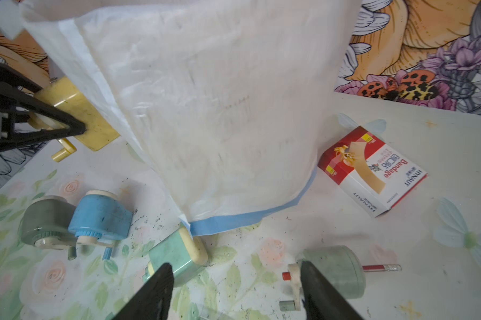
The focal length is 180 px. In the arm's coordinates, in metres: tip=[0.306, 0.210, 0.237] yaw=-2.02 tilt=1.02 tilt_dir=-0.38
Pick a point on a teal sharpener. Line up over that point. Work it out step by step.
Teal sharpener: at (178, 254)
Going straight down, the gripper lands at: (253, 280)
Gap right in the image ~ -0.098 m
Gap up in the image ~ 0.026 m
Image right, in the arm's axes = (cos(yaw), sin(yaw)) = (cos(-2.02), sin(-2.02)) = (-0.434, -0.901)
Image up, in the arm's axes = (-sin(yaw), cos(yaw)) = (0.901, -0.434)
Move = gap right * image right + gap up * image up = -0.098 * (-0.434, -0.901) + 0.026 * (0.901, -0.434) = (0.066, 0.077) m
New position = tip + move = (0.306, 0.210) + (0.066, 0.077) = (0.372, 0.287) m
Length of the move = sqrt(0.066**2 + 0.077**2) = 0.101 m
Already lined up (within 0.02 m)? 0.101 >= 0.02, so no
